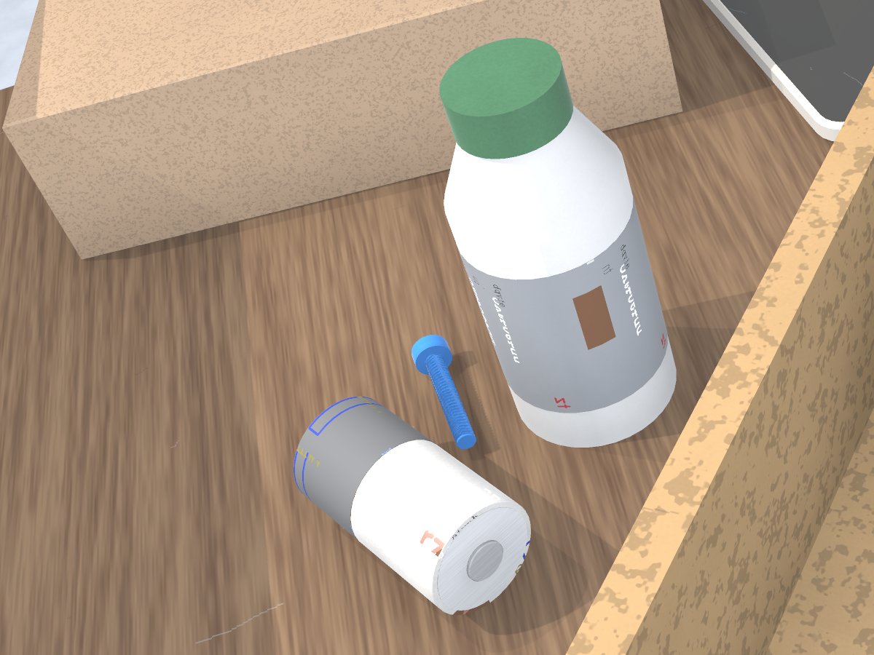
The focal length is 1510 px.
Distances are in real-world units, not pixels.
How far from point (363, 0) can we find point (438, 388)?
13.8 cm

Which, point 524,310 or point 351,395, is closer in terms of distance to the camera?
point 524,310

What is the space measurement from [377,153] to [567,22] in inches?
3.15

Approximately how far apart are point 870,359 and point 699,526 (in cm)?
10.6

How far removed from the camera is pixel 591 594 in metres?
0.385

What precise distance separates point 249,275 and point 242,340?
3.1cm

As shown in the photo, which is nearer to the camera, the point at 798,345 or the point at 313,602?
the point at 798,345

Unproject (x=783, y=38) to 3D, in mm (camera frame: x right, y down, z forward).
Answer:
(117, -97, 509)

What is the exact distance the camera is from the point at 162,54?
19.95 inches

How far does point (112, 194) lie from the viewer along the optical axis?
0.525m

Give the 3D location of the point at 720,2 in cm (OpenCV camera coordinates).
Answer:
(10.0, -11.5, 53.4)

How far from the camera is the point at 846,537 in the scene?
37.2 cm

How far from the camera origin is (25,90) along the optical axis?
516 millimetres

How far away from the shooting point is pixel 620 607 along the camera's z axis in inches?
11.41

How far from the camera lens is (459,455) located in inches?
16.93

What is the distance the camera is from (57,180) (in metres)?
0.520

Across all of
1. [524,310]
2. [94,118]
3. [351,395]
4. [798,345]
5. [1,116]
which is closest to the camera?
[798,345]

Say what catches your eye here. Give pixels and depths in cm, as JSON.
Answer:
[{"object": "battery", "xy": [412, 504], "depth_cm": 37.9}]
